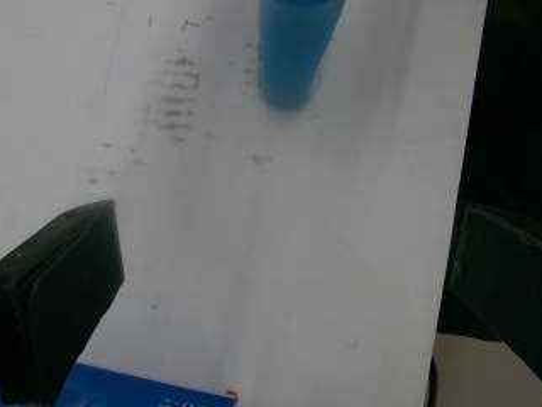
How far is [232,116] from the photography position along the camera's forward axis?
30.2cm

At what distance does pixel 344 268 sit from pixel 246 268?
7.8 centimetres

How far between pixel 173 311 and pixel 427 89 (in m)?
0.273

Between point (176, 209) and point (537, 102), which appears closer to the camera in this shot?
point (176, 209)

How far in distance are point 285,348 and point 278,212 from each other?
10.6 centimetres

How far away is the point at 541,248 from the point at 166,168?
10.54 inches

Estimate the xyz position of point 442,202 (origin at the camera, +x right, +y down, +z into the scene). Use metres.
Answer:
(0.136, -0.001, 0.300)

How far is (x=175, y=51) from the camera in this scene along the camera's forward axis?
0.305 m

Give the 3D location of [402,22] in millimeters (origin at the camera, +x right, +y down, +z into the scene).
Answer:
(108, -150, 310)

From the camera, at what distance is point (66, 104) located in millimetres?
301

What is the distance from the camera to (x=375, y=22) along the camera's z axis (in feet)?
1.016

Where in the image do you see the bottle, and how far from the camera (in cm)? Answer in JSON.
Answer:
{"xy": [297, 51], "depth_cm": 20.5}

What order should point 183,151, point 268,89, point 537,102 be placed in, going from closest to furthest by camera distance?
point 268,89
point 183,151
point 537,102

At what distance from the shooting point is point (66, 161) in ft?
0.974

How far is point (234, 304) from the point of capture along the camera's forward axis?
0.951ft

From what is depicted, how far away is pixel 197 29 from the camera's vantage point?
0.307 metres

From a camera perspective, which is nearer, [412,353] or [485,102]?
[412,353]

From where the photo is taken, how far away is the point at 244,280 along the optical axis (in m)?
0.292
